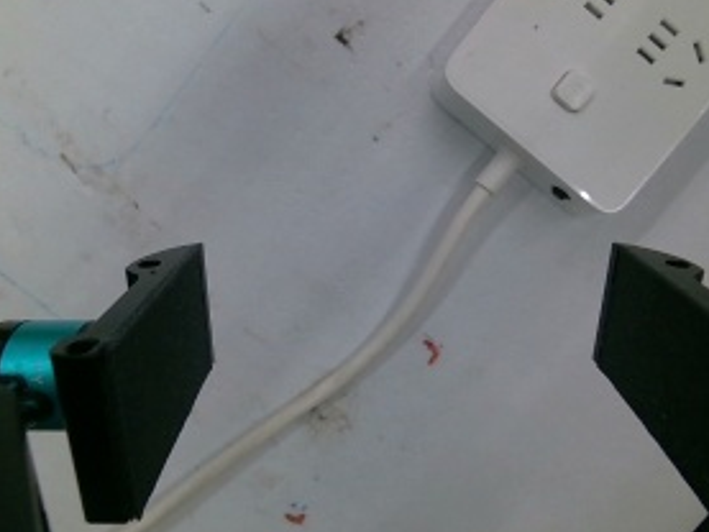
Which is closer to where the photo was taken from, the point at (x=195, y=167) or the point at (x=157, y=392)?
The point at (x=157, y=392)
From this vantage point, how far off is the point at (x=508, y=433)? No need to be exact.
Around 24 centimetres
What's the camera's distance to the point at (x=131, y=108)? No need to be exact.
Around 23 centimetres
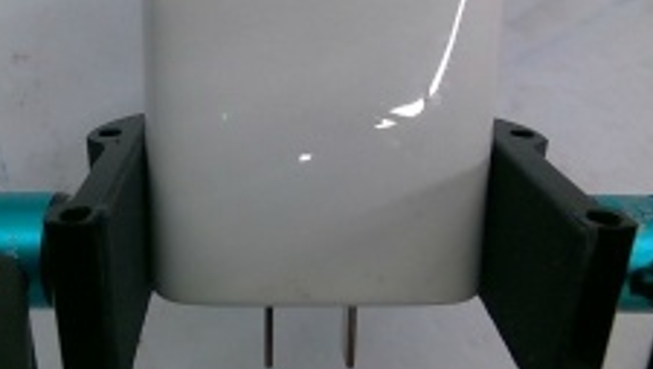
From this vantage point, how far off is the glossy white charger at (x=320, y=117)? No need to be exact.
Around 9 centimetres
What's the camera's distance to the point at (x=570, y=283)? No need to be exact.
Around 8 centimetres
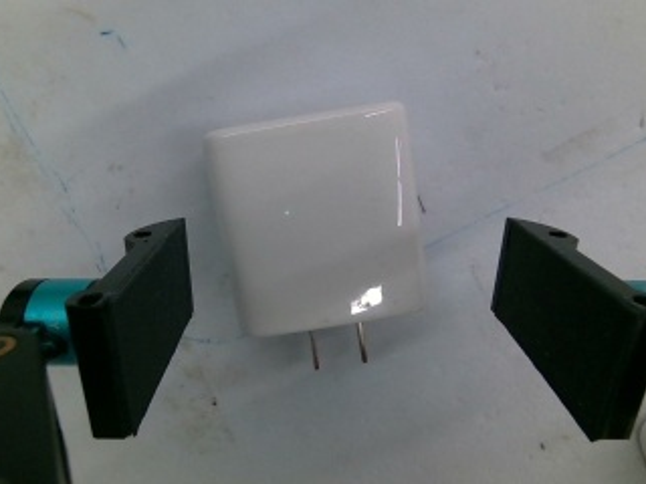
From this vantage point, how far off is the white plug-in charger at (x=315, y=232)? No need to be exact.
Around 10 centimetres
What's the camera's distance to the point at (x=315, y=450)? No need to be exact.
Around 14 centimetres
